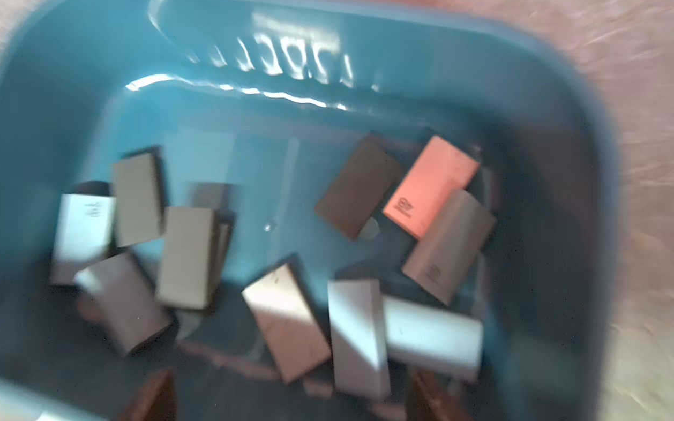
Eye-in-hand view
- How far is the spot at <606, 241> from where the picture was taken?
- 12.4 centimetres
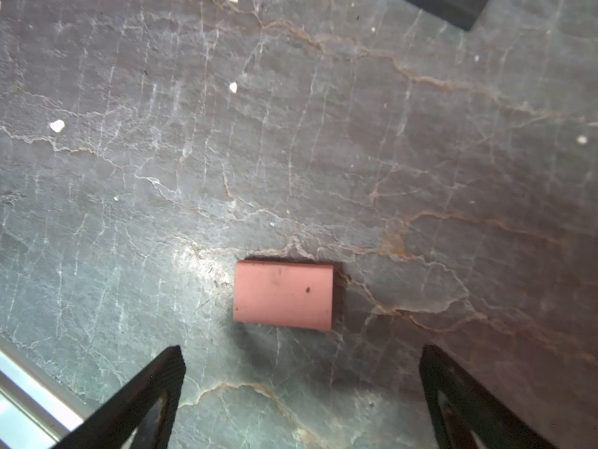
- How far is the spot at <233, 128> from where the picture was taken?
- 12.4 centimetres
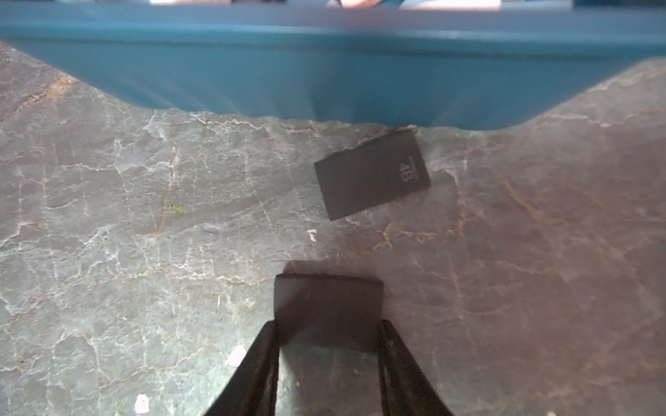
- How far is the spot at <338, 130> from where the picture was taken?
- 11.1 centimetres
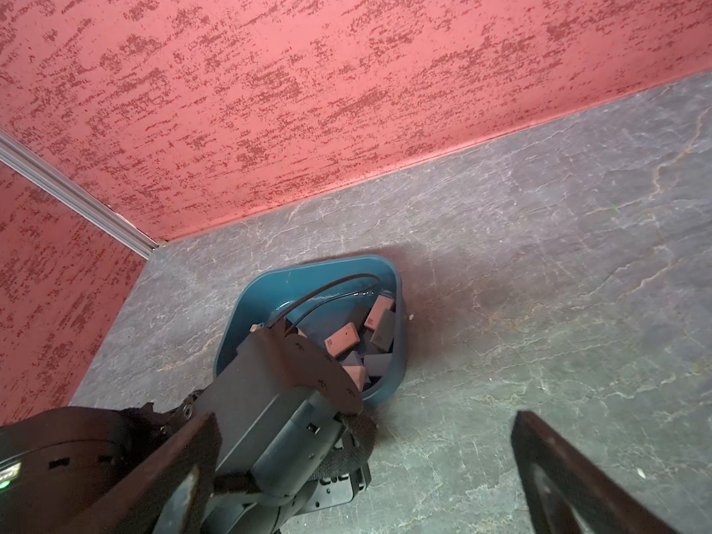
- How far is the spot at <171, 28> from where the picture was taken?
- 42.6 centimetres
